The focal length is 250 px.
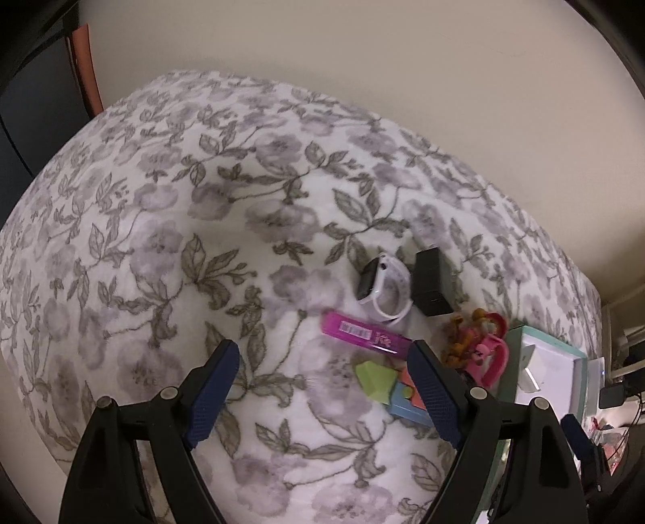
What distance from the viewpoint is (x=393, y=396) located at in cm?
17.3

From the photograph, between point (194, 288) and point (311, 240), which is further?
point (311, 240)

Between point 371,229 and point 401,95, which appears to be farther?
point 401,95

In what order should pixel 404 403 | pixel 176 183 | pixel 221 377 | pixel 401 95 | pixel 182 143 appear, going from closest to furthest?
1. pixel 221 377
2. pixel 404 403
3. pixel 176 183
4. pixel 182 143
5. pixel 401 95

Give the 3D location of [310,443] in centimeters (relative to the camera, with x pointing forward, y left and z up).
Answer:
(16.6, 0.9, -13.2)

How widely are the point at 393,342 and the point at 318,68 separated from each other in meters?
0.463

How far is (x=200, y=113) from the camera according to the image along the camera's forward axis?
12.03 inches

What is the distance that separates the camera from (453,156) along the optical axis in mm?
344

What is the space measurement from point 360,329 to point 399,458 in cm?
12.5

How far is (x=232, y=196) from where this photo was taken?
0.245m

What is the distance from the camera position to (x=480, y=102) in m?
0.259

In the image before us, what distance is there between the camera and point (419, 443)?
0.174m

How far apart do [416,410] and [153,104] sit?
0.624 meters

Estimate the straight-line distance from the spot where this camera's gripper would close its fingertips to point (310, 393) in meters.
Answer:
0.079

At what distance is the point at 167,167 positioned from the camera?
0.822 feet

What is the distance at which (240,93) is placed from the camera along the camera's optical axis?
13.42 inches

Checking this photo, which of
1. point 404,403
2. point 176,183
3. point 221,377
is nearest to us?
point 221,377

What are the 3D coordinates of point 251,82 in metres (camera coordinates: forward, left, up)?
(0.366, 0.139, 0.388)

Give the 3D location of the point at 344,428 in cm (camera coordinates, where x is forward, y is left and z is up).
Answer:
(17.4, -1.9, -12.3)

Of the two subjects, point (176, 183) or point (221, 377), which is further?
point (176, 183)

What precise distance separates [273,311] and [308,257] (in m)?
0.060

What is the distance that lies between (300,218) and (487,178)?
0.348 meters

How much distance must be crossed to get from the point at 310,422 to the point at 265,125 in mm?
368

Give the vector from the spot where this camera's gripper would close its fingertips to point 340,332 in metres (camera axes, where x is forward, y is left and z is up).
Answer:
(0.066, -0.016, -0.010)

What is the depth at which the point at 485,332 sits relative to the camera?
0.193 metres

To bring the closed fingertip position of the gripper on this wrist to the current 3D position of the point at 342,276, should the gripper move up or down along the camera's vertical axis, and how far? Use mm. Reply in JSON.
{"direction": "up", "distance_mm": 35}

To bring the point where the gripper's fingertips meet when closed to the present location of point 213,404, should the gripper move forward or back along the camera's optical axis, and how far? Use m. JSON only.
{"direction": "back", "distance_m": 0.051}
